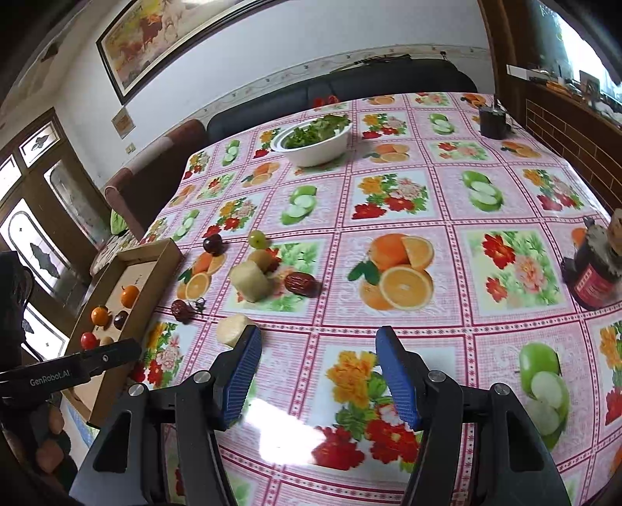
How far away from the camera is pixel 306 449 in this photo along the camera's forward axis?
128 mm

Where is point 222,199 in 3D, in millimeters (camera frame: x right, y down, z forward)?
(-185, -133, 426)

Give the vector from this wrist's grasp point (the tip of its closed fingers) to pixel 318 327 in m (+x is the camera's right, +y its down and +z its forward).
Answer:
(0.000, 0.013, 0.066)

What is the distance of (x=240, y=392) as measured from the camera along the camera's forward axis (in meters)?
0.080

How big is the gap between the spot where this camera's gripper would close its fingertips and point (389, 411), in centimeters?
7.4

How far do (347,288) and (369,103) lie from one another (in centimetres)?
46.8

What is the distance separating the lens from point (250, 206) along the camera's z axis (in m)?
0.364

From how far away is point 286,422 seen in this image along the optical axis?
14.6 cm

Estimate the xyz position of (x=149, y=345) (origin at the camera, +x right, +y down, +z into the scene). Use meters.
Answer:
(-0.211, 0.097, 0.235)

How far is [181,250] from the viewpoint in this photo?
1.170 feet

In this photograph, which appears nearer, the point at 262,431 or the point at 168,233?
the point at 262,431

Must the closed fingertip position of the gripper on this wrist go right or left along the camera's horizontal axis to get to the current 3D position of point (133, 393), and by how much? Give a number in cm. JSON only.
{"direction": "left", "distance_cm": 6.6}

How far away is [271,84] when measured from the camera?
132.2 centimetres

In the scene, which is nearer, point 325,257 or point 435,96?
point 325,257

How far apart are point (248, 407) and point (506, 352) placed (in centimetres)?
20.2

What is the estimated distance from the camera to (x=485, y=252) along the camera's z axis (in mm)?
186

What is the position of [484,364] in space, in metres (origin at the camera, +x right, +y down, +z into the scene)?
(0.117, 0.068, 0.129)

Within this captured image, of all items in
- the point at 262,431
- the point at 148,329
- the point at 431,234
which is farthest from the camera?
the point at 148,329

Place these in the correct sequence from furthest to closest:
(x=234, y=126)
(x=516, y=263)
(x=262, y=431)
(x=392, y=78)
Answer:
(x=234, y=126) > (x=392, y=78) > (x=516, y=263) > (x=262, y=431)

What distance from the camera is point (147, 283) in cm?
26.1

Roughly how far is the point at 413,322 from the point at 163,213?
0.591 metres

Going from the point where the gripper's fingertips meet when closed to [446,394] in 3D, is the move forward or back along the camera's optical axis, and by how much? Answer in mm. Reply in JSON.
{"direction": "back", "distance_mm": 66}

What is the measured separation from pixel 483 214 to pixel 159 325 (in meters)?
0.412

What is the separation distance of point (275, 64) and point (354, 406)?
1.879 meters

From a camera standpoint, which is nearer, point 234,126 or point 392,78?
point 392,78

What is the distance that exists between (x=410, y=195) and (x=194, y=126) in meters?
1.941

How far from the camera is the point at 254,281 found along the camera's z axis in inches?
8.74
